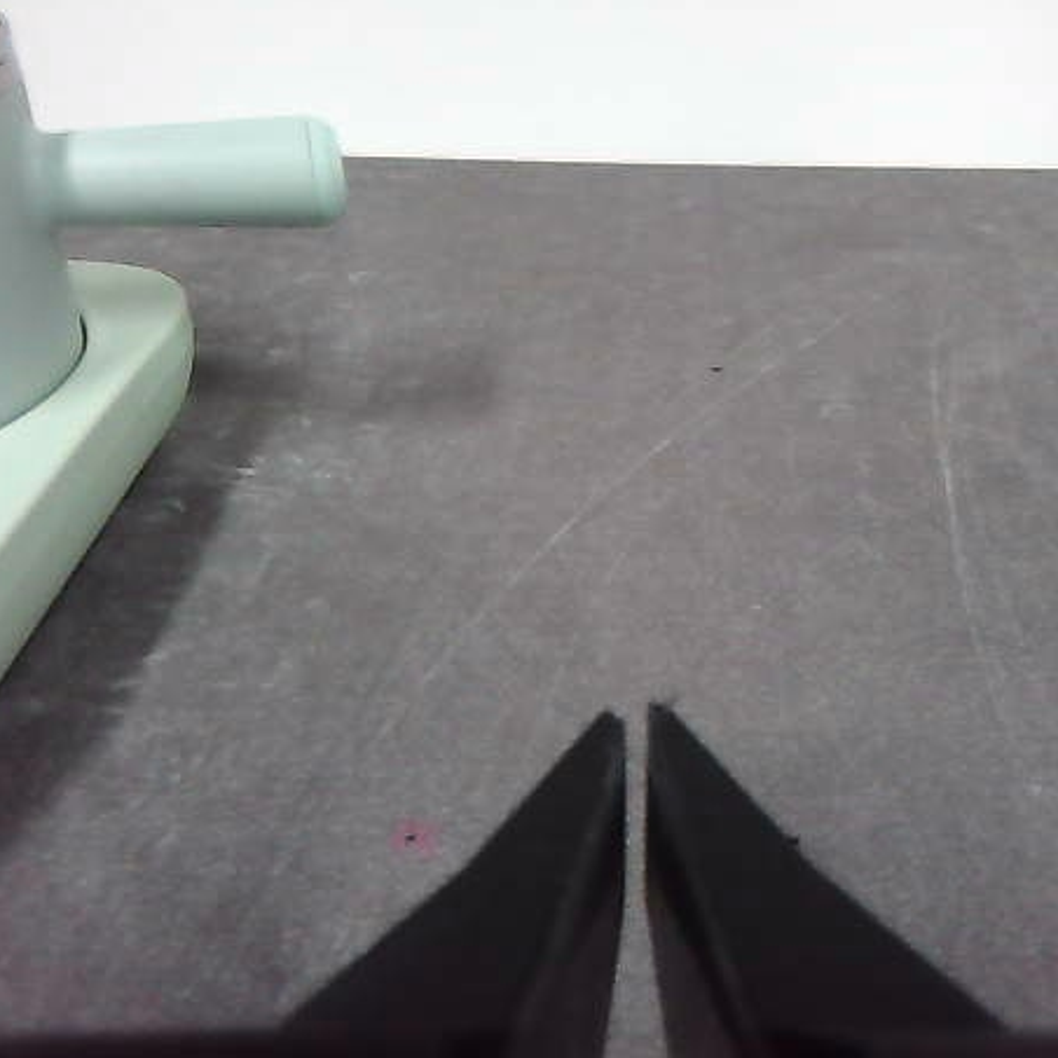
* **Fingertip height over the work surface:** 0.115 m.
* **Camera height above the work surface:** 0.209 m.
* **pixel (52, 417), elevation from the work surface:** 0.055 m.
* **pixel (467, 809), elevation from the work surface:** 0.000 m.
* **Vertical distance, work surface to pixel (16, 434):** 0.055 m.
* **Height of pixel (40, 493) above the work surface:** 0.053 m.
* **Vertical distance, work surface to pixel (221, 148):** 0.116 m.
